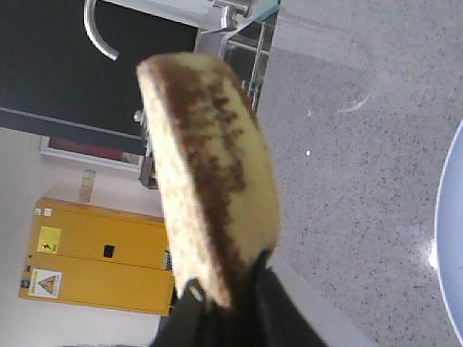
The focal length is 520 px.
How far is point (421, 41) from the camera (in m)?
0.483
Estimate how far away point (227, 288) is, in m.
0.096
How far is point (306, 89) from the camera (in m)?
0.752
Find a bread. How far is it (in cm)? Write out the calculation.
Location: (209, 146)
Opposite edges: (192, 54), (237, 298)
Span in pixels = sqrt((237 - 192)**2 + (298 - 54)**2) = 248 px
True span ~ 5.3 cm
Distance = focal length * true span / span in pixels = 520 * 5.3 / 248 = 11.1 cm
